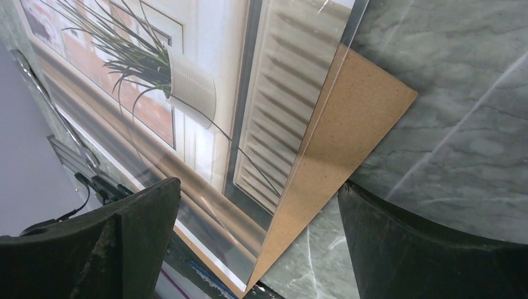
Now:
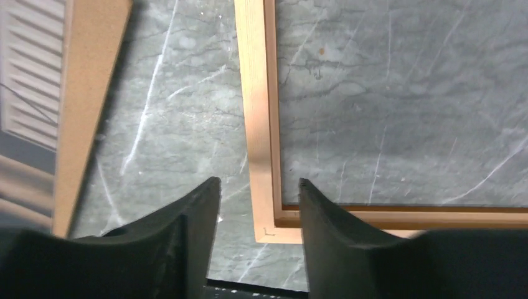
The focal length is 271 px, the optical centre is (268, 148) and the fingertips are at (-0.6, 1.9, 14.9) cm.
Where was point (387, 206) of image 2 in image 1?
out of view
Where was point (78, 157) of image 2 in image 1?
[293, 227]
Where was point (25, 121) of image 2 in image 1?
[252, 182]
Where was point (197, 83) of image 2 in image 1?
[481, 200]
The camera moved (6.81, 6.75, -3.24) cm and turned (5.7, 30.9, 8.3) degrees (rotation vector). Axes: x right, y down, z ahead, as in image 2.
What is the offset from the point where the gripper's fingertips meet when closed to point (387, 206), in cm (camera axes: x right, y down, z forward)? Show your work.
Match in image 1: out of view, so can't triangulate
Depth ≈ 20.1 cm
Right of the camera = (x - centre x) · depth / focal length = (387 - 268) · 20.1 / 271 = 8.8 cm
Down from the camera = (y - centre y) · depth / focal length = (206 - 148) · 20.1 / 271 = 4.3 cm
From the fingertips = (right, down, depth) - fingertips = (8.8, 4.3, 20.1) - (-0.6, 1.9, 14.9) = (9.4, 2.4, 5.2) cm
Between the fingers? no
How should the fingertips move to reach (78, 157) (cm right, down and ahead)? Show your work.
Match in image 1: (293, 227)
Lens distortion: small
Corrected for the turn = (293, 227) rotated by (-5.7, -30.9, -8.3) degrees = (152, 273)
Disparity in y = 273 - 157 = 116 px
Pixels from centre = 273 - 148 = 125 px
Depth = (focal length · move down - pixels from centre · move ahead) / disparity = (271 · 6.75 - 125 · (-3.24)) / 116 = (1829.25 - (-405)) / 116 = 2234.25 / 116 = 19.3 cm
Right of the camera ≈ -13.7 cm
Down from the camera ≈ 0.7 cm
From the fingertips = (right, down, depth) - fingertips = (-13.7, 0.7, 19.3) - (-0.6, 1.9, 14.9) = (-13.1, -1.2, 4.4) cm
Between the fingers? no
